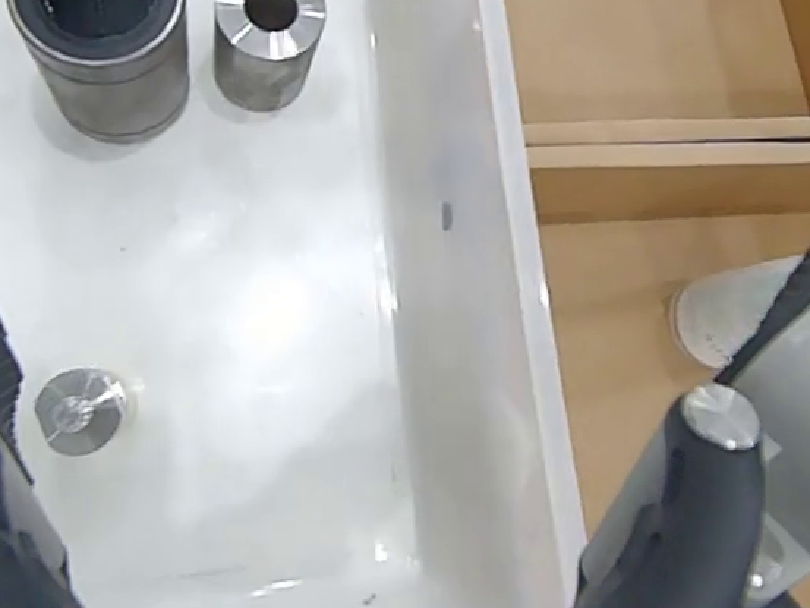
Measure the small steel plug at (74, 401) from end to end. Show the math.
Real size ≈ 2.5 cm
Edge pixels: (51, 377), (112, 439)
Apparent size = √((112 − 51)² + (439 − 377)²) = 87 px
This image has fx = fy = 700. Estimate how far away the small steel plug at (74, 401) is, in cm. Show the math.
Distance = focal length × real size ÷ apparent size = 700 × 2.5 ÷ 87 = 20.1 cm
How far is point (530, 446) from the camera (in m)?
0.181
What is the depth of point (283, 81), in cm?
25.5
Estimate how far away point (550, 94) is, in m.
0.309
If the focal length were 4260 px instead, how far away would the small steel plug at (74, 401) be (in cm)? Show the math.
Distance = focal length × real size ÷ apparent size = 4260 × 2.5 ÷ 87 = 122.4 cm
